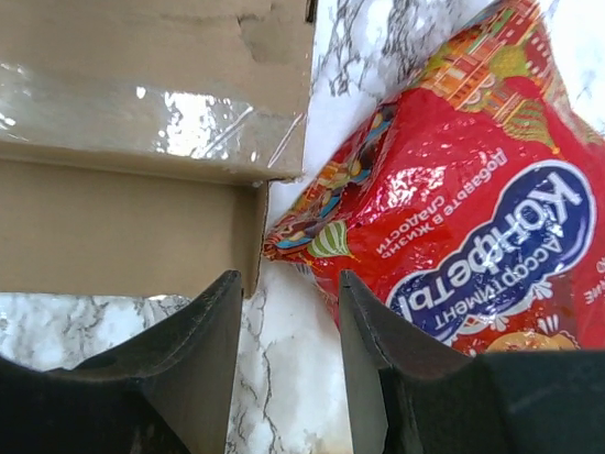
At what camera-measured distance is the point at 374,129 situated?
0.226 metres

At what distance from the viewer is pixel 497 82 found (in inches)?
8.51

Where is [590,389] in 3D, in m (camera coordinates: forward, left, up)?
(0.033, -0.022, -0.013)

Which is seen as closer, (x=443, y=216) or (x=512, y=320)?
(x=443, y=216)

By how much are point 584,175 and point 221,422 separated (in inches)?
8.35

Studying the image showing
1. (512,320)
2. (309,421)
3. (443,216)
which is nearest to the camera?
(443,216)

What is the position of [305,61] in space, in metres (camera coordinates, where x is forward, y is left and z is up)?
(0.170, -0.001, 0.066)

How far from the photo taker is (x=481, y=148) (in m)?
0.205

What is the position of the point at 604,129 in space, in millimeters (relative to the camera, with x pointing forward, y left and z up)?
(321, -229, 74)

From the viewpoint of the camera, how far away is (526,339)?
23.1 centimetres

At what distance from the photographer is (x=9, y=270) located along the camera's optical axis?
0.639ft

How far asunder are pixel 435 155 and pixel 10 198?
0.195 meters

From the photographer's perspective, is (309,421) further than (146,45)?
Yes

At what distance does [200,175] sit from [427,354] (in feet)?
0.466

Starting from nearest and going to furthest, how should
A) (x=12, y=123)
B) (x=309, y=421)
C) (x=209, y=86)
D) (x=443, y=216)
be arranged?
(x=12, y=123) → (x=209, y=86) → (x=443, y=216) → (x=309, y=421)

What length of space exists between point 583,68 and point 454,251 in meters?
0.207

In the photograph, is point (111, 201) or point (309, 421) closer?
point (111, 201)

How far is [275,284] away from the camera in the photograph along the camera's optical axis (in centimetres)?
23.8

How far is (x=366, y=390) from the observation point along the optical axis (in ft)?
0.254

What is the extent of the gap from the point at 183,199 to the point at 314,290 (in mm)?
88

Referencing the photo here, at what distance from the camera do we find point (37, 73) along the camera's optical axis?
0.139 m

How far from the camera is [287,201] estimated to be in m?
0.237

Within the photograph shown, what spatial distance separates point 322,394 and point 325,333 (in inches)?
1.41
